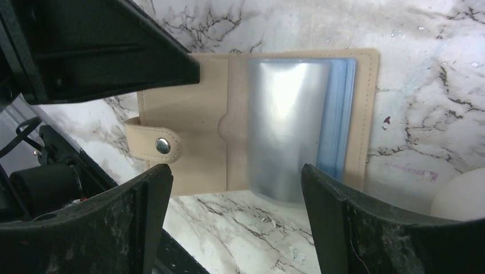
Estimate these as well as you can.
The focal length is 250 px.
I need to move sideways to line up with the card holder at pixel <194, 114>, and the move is 2.8 cm left.
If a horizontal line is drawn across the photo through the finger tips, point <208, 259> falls below it.
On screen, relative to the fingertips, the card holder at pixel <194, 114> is higher.
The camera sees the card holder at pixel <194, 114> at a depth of 16.7 cm.
